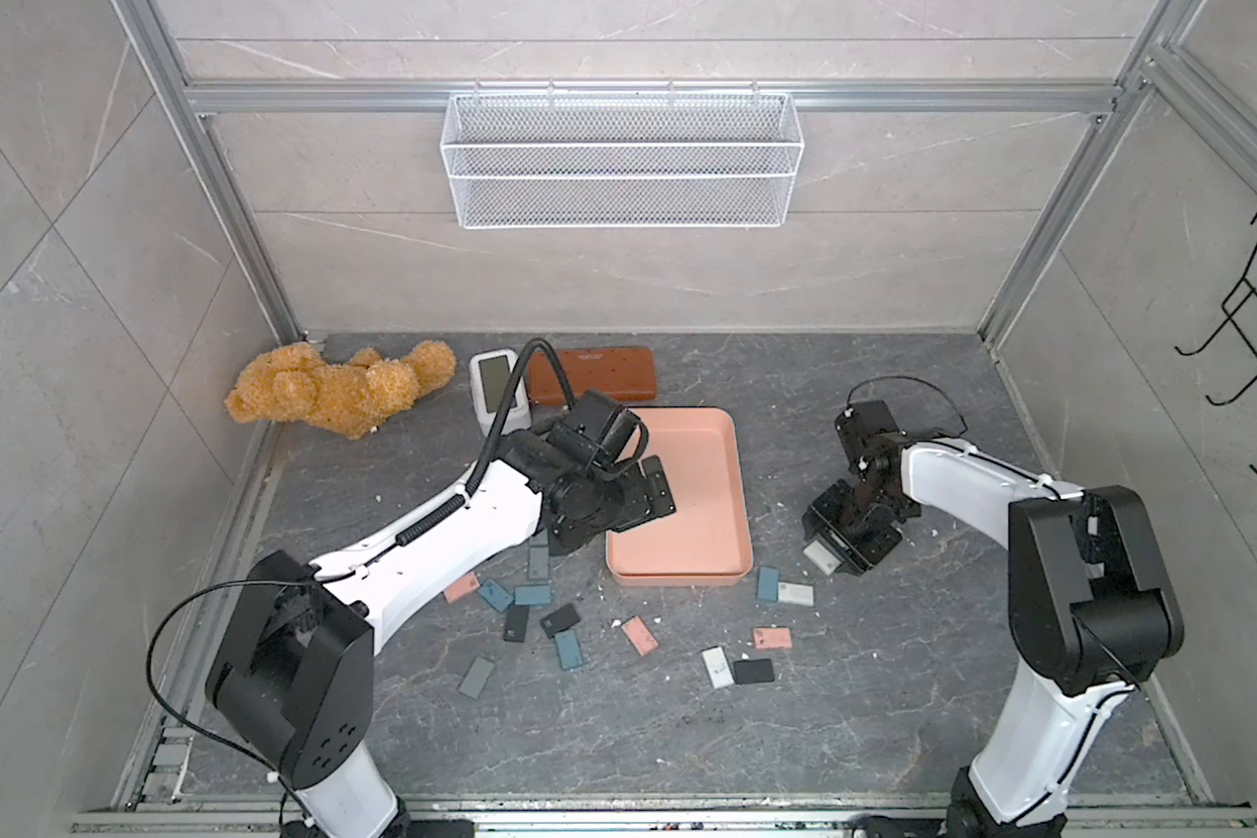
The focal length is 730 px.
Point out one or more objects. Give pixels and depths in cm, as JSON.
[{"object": "white eraser front", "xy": [715, 661], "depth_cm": 88.1}, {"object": "black eraser front", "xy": [745, 670], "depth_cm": 88.7}, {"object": "pink eraser", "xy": [640, 636], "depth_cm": 89.9}, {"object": "grey eraser", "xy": [476, 676], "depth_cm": 87.4}, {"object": "teal eraser pile", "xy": [492, 593], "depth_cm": 93.3}, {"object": "teal eraser pile bottom", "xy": [570, 651], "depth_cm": 88.9}]
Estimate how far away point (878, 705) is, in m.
0.862
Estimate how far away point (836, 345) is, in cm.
122.7
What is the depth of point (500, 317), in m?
1.254
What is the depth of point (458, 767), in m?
0.814
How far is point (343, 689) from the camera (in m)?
0.447
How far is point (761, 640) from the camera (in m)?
0.896
